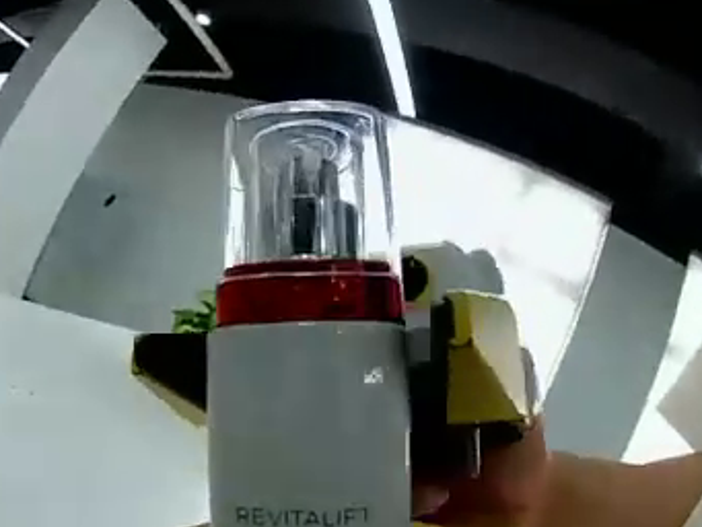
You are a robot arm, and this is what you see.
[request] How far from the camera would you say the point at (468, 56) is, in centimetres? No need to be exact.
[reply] ~236 cm
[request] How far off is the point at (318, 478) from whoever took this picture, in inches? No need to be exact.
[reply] ~3 in
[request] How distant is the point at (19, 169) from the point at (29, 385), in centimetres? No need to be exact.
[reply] ~228 cm
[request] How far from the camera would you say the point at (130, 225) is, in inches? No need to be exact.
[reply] ~120 in
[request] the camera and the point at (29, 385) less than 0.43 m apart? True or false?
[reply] false
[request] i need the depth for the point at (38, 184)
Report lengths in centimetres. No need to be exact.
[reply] ~228 cm
